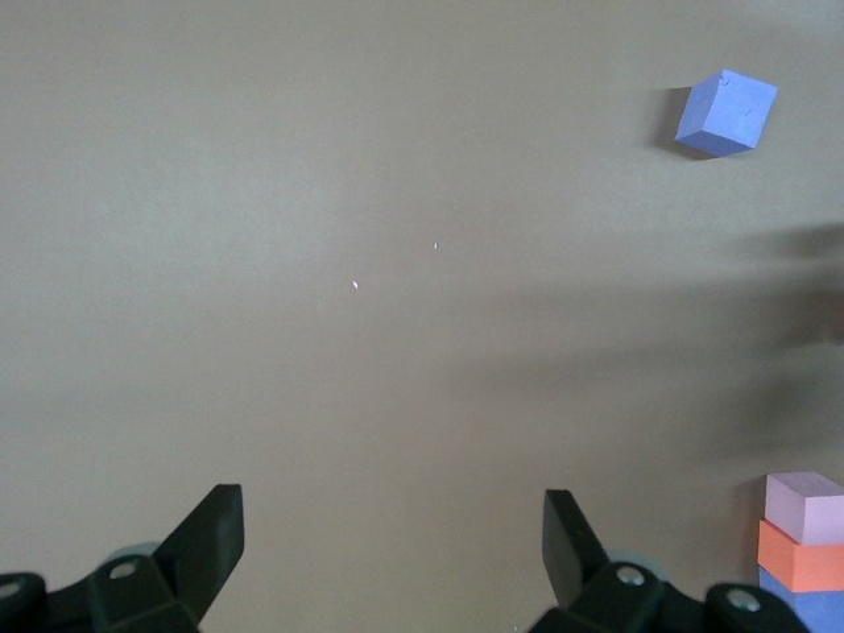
[INFO] the loose purple block width (real): 0.088 m
[INFO] sensor-to-loose purple block distance: 0.510 m
